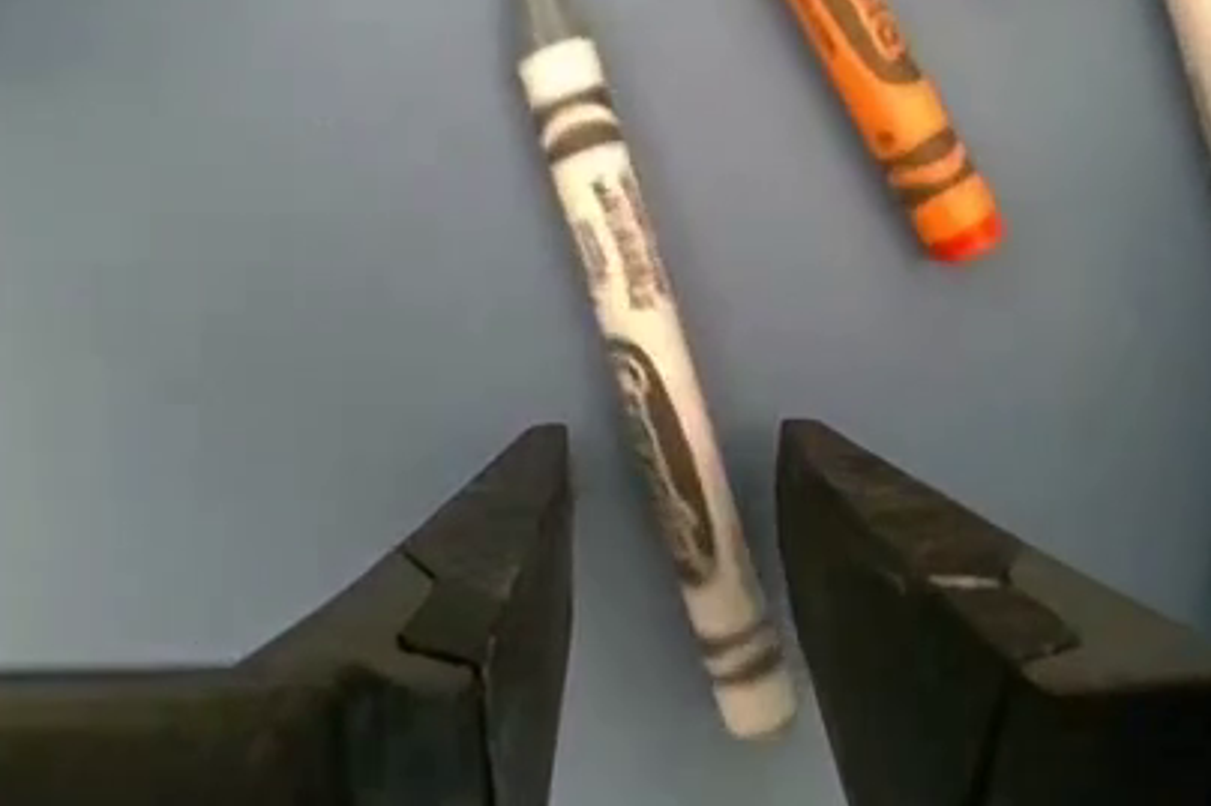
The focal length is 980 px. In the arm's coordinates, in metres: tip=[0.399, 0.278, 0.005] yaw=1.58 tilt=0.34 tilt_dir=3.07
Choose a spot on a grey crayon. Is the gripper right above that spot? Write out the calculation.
Grey crayon: pixel (645, 397)
Where the gripper would land: (670, 483)
Gap right in the image ≈ -0.003 m
Gap up in the image ≈ 0.010 m
Image right, in the arm's axes = (cos(yaw), sin(yaw)) = (cos(1.58), sin(1.58)) = (-0.009, 1.000)
Image up, in the arm's axes = (-sin(yaw), cos(yaw)) = (-1.000, -0.009)
Move = gap right × image right + gap up × image up = -0.003 × (-0.009, 1.000) + 0.010 × (-1.000, -0.009) = (-0.010, -0.003) m
New position = tip + move = (0.399, 0.278) + (-0.010, -0.003) = (0.389, 0.275) m
Distance to move = √((-0.010)² + (-0.003)²) = 0.010 m
Lined up (within 0.02 m)? 0.010 < 0.02, so yes
